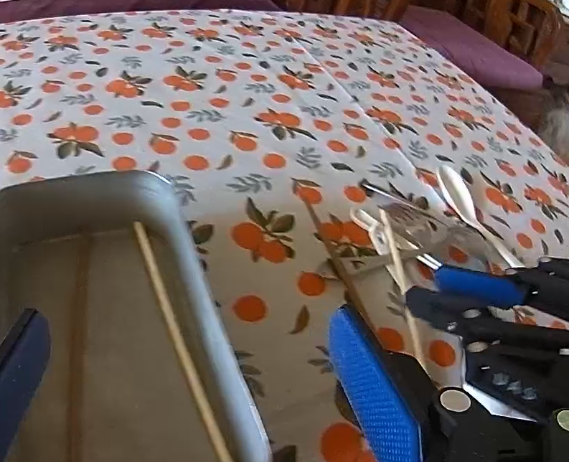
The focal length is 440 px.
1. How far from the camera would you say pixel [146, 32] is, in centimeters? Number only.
57.3
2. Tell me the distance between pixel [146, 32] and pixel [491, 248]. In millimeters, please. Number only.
531
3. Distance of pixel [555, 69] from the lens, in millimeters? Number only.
1403
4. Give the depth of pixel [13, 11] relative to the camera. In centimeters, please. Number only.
86.7
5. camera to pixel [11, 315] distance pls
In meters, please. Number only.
0.231
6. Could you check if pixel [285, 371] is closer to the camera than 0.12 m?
no
